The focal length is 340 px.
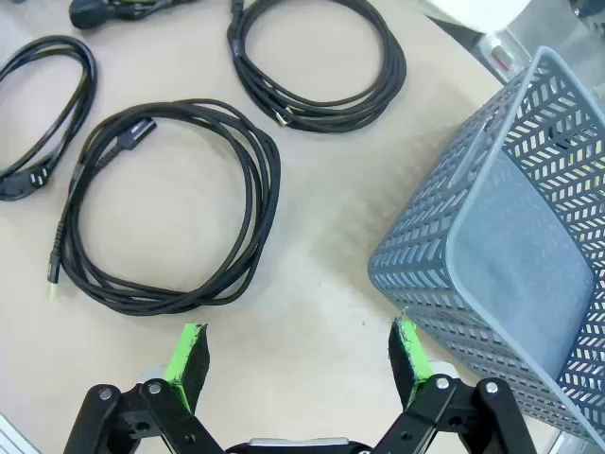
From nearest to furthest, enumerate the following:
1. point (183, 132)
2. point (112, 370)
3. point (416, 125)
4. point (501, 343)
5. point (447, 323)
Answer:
point (501, 343), point (447, 323), point (112, 370), point (183, 132), point (416, 125)

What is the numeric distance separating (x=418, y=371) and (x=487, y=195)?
0.838 feet

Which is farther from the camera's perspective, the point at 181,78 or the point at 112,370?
the point at 181,78

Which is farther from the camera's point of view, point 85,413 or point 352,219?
point 352,219

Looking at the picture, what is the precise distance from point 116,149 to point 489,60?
1.339 feet

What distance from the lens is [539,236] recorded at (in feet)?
0.999

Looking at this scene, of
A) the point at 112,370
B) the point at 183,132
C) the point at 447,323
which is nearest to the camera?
the point at 447,323

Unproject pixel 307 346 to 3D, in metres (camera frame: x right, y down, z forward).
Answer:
(0.005, 0.084, 0.250)

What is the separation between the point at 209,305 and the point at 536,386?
234mm

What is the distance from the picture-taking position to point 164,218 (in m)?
0.242

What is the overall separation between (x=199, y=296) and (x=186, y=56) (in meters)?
0.205

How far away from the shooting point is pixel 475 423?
0.277 ft

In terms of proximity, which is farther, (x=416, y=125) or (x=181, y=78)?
(x=416, y=125)

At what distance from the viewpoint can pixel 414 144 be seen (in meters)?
0.292

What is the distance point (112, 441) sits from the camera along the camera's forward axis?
72 mm

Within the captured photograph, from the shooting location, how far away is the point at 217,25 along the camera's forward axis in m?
0.272

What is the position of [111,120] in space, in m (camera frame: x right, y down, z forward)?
(-0.150, -0.090, 0.230)

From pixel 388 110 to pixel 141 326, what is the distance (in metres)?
0.276

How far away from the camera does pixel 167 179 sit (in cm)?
24.6

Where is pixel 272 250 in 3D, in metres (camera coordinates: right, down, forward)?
(-0.022, 0.011, 0.255)

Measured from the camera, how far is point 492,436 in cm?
7.2

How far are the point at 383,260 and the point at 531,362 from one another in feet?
0.401

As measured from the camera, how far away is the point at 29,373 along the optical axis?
0.202 meters
